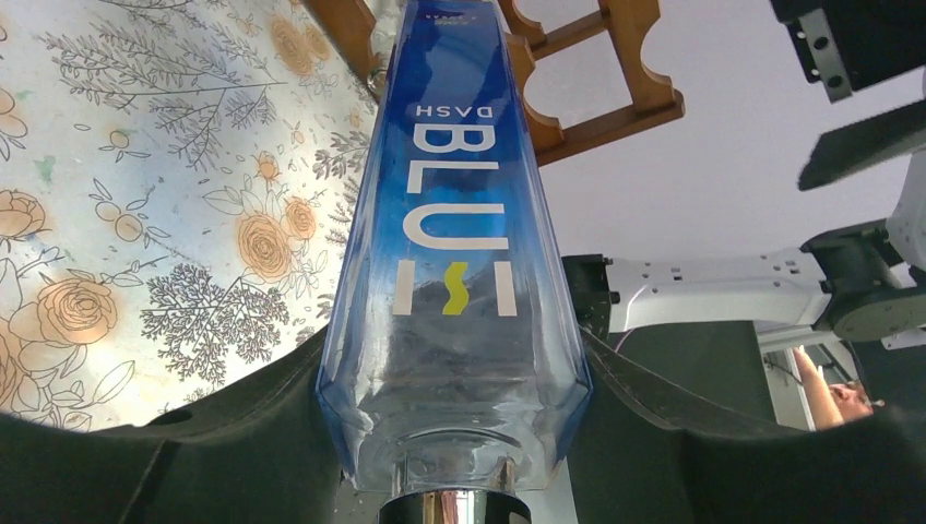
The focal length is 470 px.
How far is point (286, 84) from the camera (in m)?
0.336
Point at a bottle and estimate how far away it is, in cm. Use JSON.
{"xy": [454, 384], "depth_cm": 9.8}
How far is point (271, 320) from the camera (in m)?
0.265
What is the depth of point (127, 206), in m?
0.205
